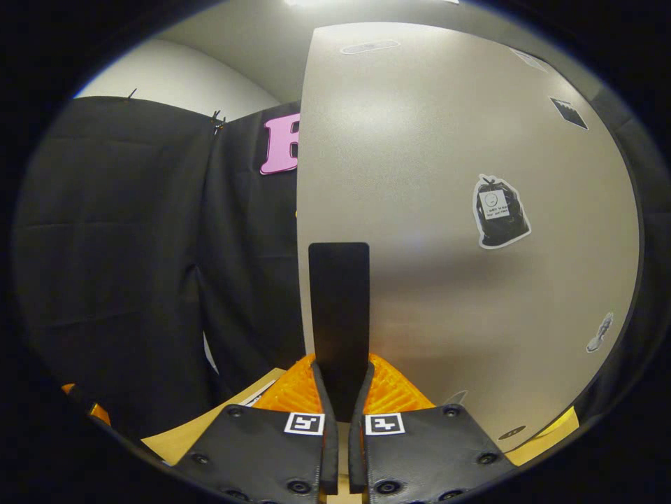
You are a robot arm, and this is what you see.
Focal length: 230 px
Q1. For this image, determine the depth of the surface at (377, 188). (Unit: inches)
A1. I'd say 5.3 inches.

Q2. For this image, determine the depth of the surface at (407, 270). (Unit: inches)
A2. I'd say 5.2 inches.

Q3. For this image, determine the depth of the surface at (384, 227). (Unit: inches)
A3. I'd say 5.3 inches.

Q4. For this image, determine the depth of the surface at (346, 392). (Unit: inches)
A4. I'd say 4.3 inches.

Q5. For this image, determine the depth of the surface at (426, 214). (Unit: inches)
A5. I'd say 4.9 inches.

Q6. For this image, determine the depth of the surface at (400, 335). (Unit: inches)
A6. I'd say 5.3 inches.

